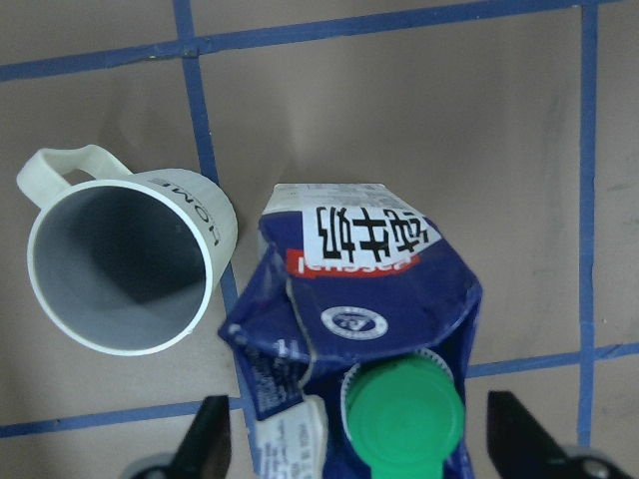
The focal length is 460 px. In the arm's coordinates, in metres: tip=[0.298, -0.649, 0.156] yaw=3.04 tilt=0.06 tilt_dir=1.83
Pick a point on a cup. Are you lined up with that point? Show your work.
Cup: pixel (130, 251)
Spot straight below the gripper: (355, 406)
Gap right in the image: about -0.131 m
Gap up in the image: about 0.029 m
Image right, in the arm's axes = (cos(yaw), sin(yaw)) = (cos(3.04), sin(3.04)) = (-0.995, 0.101)
Image up, in the arm's axes = (-sin(yaw), cos(yaw)) = (-0.101, -0.995)
Move = gap right * image right + gap up * image up = -0.131 * (-0.995, 0.101) + 0.029 * (-0.101, -0.995) = (0.127, -0.042) m
New position = tip + move = (0.298, -0.649) + (0.127, -0.042) = (0.425, -0.691) m
Length of the move = sqrt(0.127^2 + (-0.042)^2) = 0.134 m
Lined up (within 0.02 m)? 0.134 >= 0.02, so no
